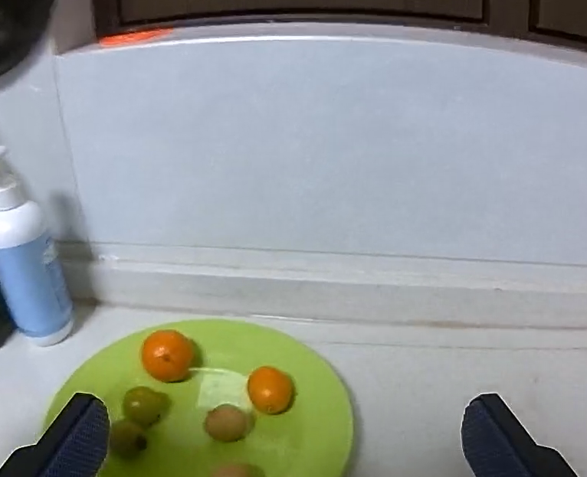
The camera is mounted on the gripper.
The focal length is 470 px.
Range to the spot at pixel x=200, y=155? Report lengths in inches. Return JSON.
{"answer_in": 15.3}
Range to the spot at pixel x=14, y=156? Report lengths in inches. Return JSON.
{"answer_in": 16.0}
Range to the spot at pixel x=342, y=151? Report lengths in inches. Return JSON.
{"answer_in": 14.7}
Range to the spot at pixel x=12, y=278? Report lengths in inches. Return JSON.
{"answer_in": 13.9}
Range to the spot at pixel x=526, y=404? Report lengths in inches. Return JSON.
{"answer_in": 13.0}
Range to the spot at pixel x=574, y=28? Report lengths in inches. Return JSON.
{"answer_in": 13.8}
